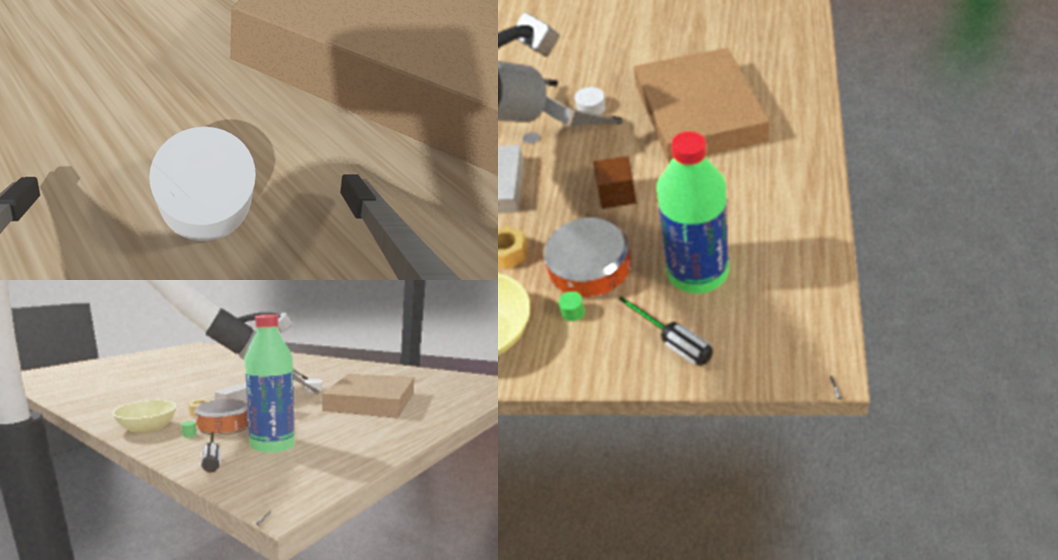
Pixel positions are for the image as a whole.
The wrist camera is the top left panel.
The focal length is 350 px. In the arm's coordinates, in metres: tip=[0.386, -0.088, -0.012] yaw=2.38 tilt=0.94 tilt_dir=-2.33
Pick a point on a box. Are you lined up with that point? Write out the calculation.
Box: at (389, 22)
Spot straight below the gripper: (192, 193)
Offset right in the image ~ 0.078 m
Offset up in the image ~ 0.056 m
Image right, in the arm's axes = (cos(yaw), sin(yaw)) = (cos(2.38), sin(2.38)) = (-0.724, 0.690)
Image up, in the arm's axes = (-sin(yaw), cos(yaw)) = (-0.690, -0.724)
Move = offset right * image right + offset up * image up = 0.078 * (-0.724, 0.690) + 0.056 * (-0.690, -0.724) = (-0.095, 0.013) m
Target = tip + move = (0.386, -0.088) + (-0.095, 0.013) = (0.291, -0.075) m
Length of the move = sqrt((-0.095)**2 + 0.013**2) = 0.096 m
Lined up (within 0.02 m)? 0.096 >= 0.02, so no
